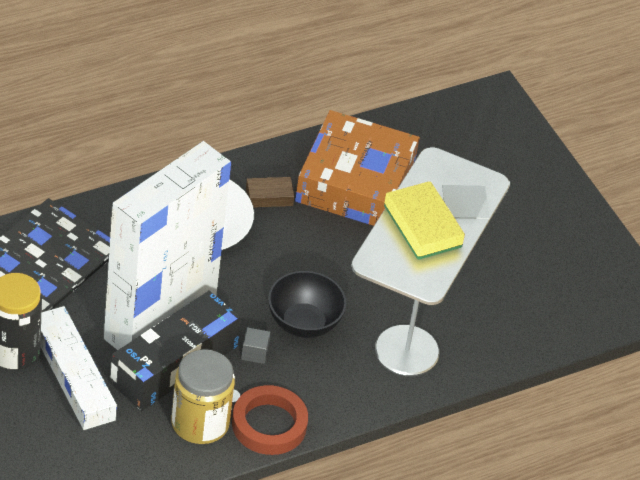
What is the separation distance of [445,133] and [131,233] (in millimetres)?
763

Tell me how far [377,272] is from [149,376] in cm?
37.9

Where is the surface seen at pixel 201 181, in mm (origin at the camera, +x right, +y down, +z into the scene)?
(-169, -83, 3822)

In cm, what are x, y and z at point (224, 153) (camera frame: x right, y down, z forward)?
(-15.3, -13.8, 428.1)

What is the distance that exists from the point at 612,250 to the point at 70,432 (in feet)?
3.055

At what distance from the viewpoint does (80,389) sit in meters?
3.881

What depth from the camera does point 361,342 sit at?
404.5cm

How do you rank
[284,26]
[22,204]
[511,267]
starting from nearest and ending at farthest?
[511,267], [22,204], [284,26]

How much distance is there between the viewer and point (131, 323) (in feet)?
12.847

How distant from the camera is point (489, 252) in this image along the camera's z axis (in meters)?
4.195

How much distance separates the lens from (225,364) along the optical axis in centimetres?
382.9

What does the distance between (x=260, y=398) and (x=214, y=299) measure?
0.550 ft

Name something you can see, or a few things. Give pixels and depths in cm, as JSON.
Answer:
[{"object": "box", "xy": [75, 370], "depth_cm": 390.4}]

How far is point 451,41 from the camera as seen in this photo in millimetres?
5773

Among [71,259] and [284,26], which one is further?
[284,26]

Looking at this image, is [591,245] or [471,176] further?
[591,245]

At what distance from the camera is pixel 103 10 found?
225.49 inches

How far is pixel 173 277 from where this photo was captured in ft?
12.883
